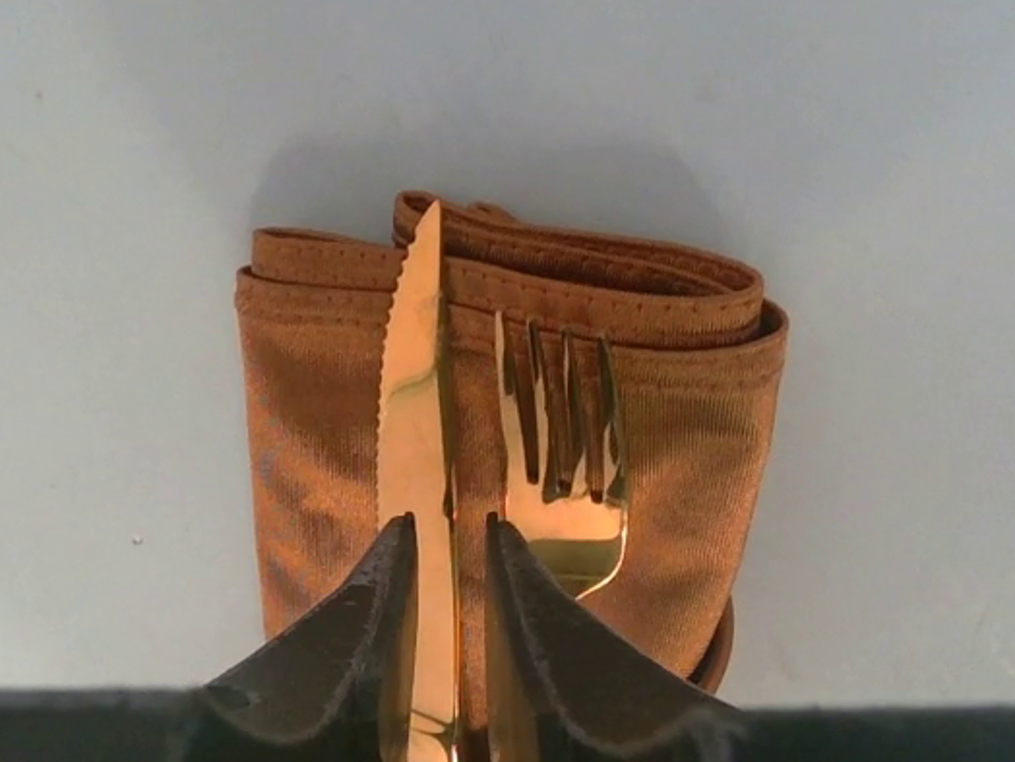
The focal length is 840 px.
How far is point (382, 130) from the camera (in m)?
0.147
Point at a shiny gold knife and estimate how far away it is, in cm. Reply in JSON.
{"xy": [413, 408], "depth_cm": 14.3}
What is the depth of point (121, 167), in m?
0.165
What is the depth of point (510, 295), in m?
0.132
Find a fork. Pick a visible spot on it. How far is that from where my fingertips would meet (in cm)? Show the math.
Where the fingertips would meet: pixel (449, 533), depth ≈ 14.9 cm
Fork: pixel (562, 495), depth ≈ 13.7 cm
Ahead = object depth − fingertip depth = 13.7 − 14.9 = -1.2 cm
Right of the fingertips ≈ 1.9 cm
Down from the fingertips ≈ -0.8 cm
Straight-line distance = √(ahead² + right² + down²) = √((-1.2)² + 1.9² + (-0.8)²) = 2.4 cm
